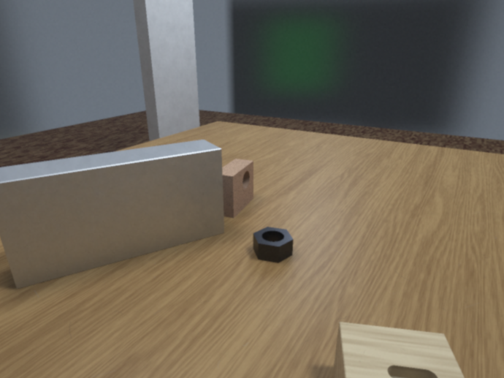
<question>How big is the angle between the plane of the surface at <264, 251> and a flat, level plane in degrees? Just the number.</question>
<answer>90</answer>
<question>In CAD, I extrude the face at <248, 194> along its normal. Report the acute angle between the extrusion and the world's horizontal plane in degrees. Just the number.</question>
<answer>0</answer>
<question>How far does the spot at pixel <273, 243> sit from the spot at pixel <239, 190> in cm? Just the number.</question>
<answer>12.4</answer>
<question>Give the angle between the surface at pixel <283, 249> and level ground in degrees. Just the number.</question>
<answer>89</answer>
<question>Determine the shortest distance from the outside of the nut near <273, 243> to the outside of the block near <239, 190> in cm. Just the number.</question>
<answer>7.4</answer>
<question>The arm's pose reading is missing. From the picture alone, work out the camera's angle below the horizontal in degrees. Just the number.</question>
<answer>22</answer>
